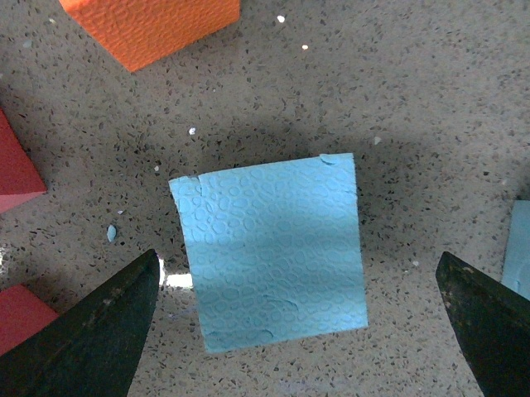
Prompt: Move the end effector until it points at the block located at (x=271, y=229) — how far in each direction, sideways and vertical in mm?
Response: Left by 8 millimeters, up by 8 millimeters.

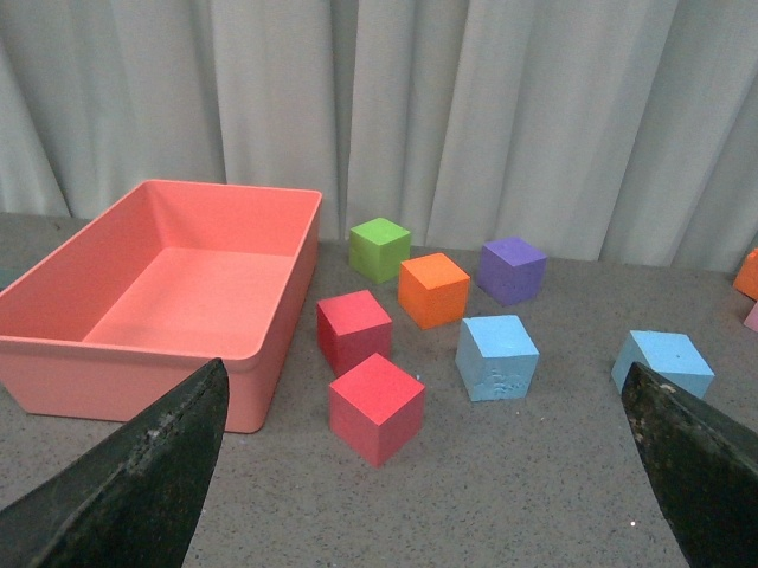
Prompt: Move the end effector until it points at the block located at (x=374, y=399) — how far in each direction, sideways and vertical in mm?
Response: Left by 13 millimeters, down by 205 millimeters.

